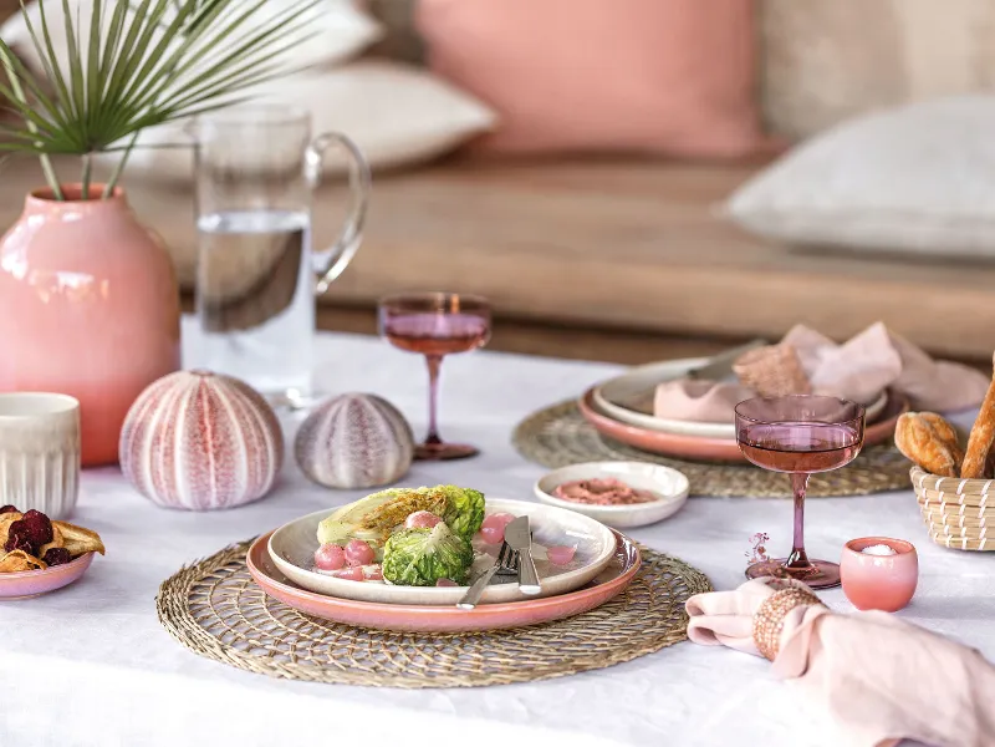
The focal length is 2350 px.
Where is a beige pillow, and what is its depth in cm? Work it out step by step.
Pixel: (355, 112)
Endpoints: (136, 150), (486, 107)
Size in the image = sqrt((486 - 136)^2 + (150 - 107)^2) = 353 px
Actual size: about 54.7 cm
Distance from the camera = focal length * actual size / size in the image = 2350 * 54.7 / 353 = 364.2 cm
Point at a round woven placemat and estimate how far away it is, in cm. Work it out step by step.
Pixel: (417, 657)
Endpoints: (159, 620), (685, 635)
Size in the image = sqrt((685 - 159)^2 + (635 - 620)^2) = 526 px
Actual size: about 34.7 cm
Distance from the camera = focal length * actual size / size in the image = 2350 * 34.7 / 526 = 155.0 cm
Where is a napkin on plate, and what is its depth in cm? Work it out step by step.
Pixel: (840, 377)
Endpoints: (656, 392), (979, 372)
Size in the image = sqrt((979 - 656)^2 + (392 - 372)^2) = 324 px
Actual size: about 28.4 cm
Distance from the camera = focal length * actual size / size in the image = 2350 * 28.4 / 324 = 206.0 cm
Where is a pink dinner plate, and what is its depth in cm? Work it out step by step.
Pixel: (443, 616)
Endpoints: (264, 590), (629, 583)
Size in the image = sqrt((629 - 264)^2 + (590 - 583)^2) = 365 px
Actual size: about 24.0 cm
Distance from the camera = focal length * actual size / size in the image = 2350 * 24.0 / 365 = 154.5 cm
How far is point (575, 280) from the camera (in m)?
3.095
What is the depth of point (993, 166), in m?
3.038
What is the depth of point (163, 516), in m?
1.841
